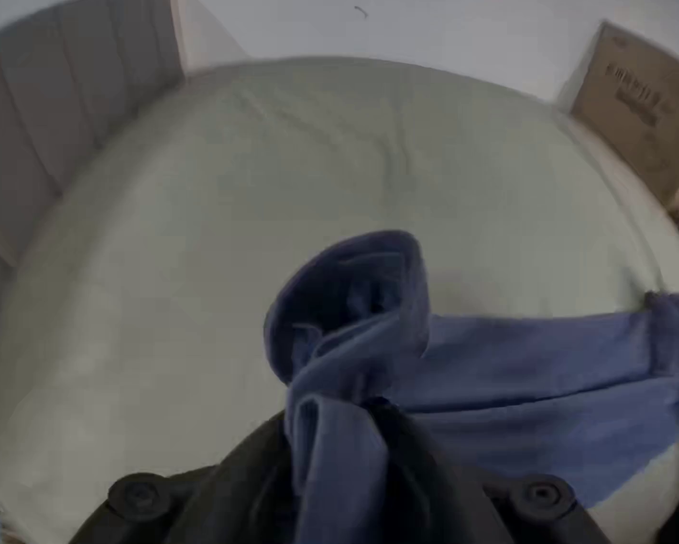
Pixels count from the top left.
I want to know how far point (203, 181) is from the camera. Spell it out.
Twelve inches.
Who's closer to the camera, point (452, 284) or point (386, 29)?
Point (452, 284).
Find the depth of point (531, 390). Spell it out.
Seven inches.
What's the distance to point (310, 83) from the camera position? Spell it out.
Twenty-one inches.
In this picture, how far from the camera is point (214, 49)? Spell it out.
Twenty-five inches.
